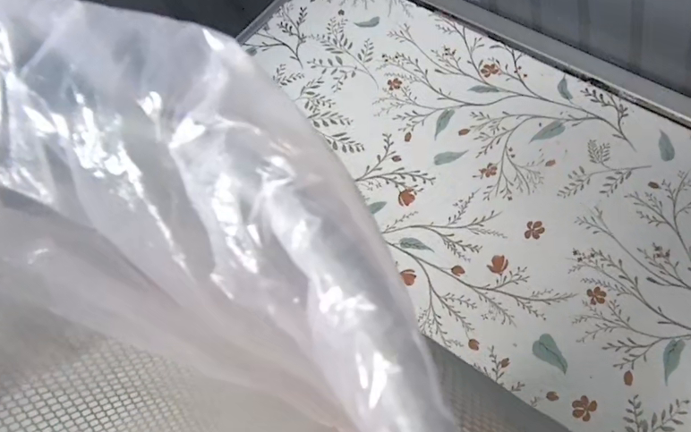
Prompt: Measure the surface at 573,95 to the plastic liner located at 99,182, straight line.
Response: 455 millimeters

Prompt: For the log: distance between the surface at 300,247 and the surface at 362,339?
Response: 23 millimeters

Prompt: Distance from the surface at 399,124 to the surface at 555,413?
Response: 298 millimeters

Prompt: Estimate the distance from the camera to the plastic liner located at 99,182.
Response: 158 millimeters

Prompt: Is the surface at 573,95 nearer than 1000 millimeters to the camera or not? Return a boolean.
Response: True

